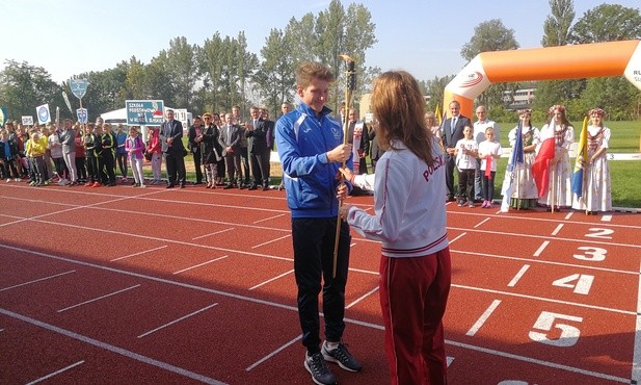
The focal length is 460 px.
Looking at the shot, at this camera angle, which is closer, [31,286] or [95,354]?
[95,354]

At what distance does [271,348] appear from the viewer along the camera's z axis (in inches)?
156

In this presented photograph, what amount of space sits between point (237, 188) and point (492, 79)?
7755mm

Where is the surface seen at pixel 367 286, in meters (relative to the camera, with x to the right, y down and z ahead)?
(0.55, 1.10, 5.45)

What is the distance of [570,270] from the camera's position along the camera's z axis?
19.0ft

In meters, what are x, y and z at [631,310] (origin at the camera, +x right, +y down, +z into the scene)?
(3.06, 1.16, 4.57)

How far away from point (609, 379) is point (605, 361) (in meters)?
0.28

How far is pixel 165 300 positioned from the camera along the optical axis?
5207mm

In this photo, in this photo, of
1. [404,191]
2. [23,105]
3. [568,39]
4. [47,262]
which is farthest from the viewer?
[23,105]

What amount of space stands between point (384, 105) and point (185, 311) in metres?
3.43

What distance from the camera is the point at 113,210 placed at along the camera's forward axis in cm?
1108

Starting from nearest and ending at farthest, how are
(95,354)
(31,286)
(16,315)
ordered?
(95,354), (16,315), (31,286)

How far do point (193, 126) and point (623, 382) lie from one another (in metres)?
12.9

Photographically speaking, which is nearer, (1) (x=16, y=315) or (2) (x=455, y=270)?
(1) (x=16, y=315)

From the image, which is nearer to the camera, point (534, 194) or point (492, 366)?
point (492, 366)

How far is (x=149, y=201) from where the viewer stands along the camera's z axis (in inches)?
478

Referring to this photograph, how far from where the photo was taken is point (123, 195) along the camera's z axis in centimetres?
1338

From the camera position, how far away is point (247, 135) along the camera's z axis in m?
12.9

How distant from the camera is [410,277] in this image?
8.05 feet

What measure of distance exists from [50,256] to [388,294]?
21.7 feet

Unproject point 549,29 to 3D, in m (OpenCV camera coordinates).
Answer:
(29.96, -21.31, 60.81)

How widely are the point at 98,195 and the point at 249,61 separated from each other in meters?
59.3

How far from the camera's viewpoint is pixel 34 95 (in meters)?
78.9
